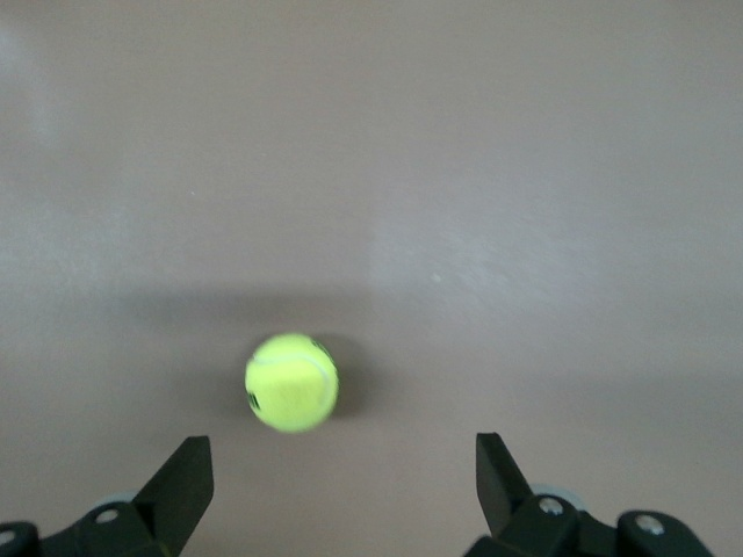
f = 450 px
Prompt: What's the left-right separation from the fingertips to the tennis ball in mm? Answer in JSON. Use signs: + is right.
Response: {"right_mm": -44}

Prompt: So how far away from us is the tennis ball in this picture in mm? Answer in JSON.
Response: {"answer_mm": 303}

